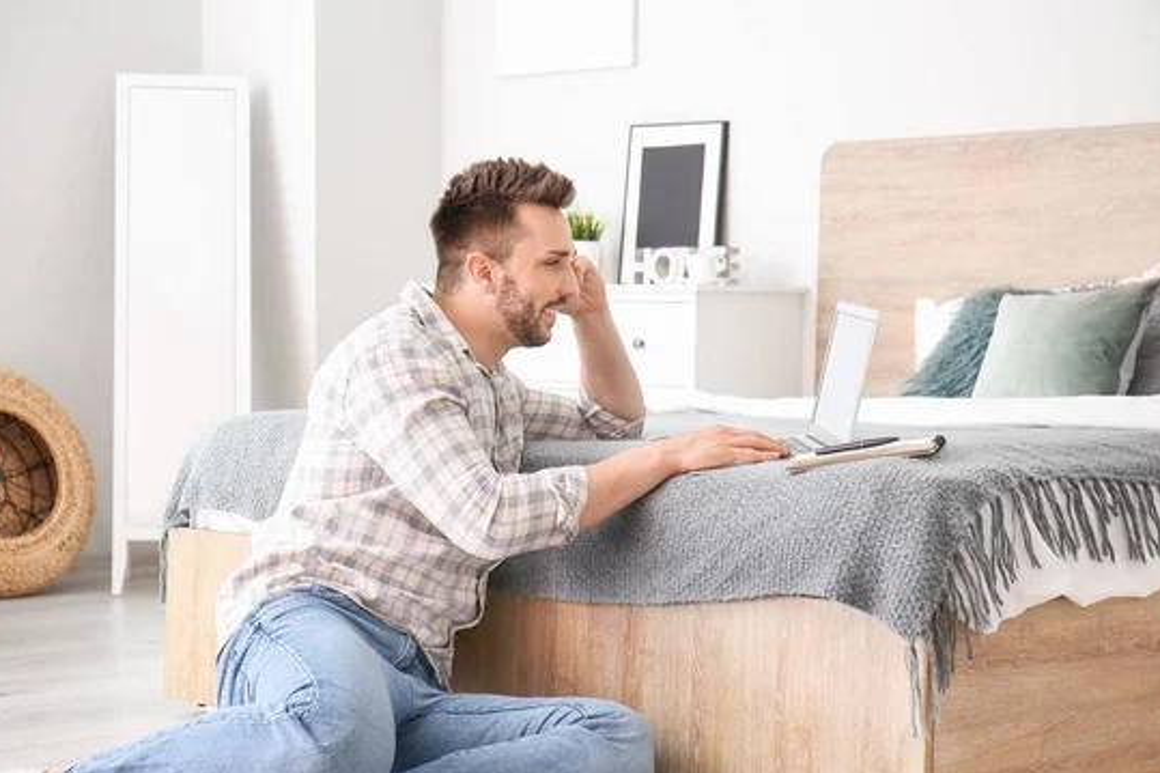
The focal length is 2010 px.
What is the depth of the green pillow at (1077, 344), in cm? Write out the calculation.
Endpoints: (973, 397), (1159, 280)
Real span ≈ 43.2 cm
Apparent span = √((1159 - 973)² + (397 - 280)²) = 220 px
Depth = focal length · real span / apparent span = 2010 · 43.2 / 220 = 394.7 cm
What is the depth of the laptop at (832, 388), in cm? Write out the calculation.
Endpoints: (866, 307), (808, 452)
Real span ≈ 22.9 cm
Apparent span = √((866 - 808)² + (452 - 307)²) = 156 px
Depth = focal length · real span / apparent span = 2010 · 22.9 / 156 = 295.1 cm
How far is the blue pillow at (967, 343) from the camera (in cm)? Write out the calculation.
Endpoints: (902, 394), (1031, 291)
Real span ≈ 34.8 cm
Apparent span = √((1031 - 902)² + (394 - 291)²) = 165 px
Depth = focal length · real span / apparent span = 2010 · 34.8 / 165 = 423.9 cm
